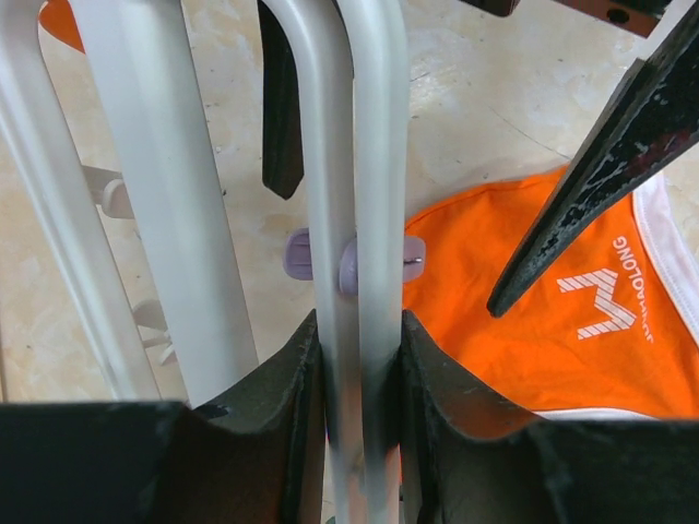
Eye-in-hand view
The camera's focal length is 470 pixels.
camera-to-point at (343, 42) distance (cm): 8.6
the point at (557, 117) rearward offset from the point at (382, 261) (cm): 15.3
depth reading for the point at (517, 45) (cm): 24.9
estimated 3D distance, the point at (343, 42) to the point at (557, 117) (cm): 20.1
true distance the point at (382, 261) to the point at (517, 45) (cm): 20.9
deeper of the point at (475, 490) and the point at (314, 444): point at (314, 444)
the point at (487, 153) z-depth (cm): 25.5
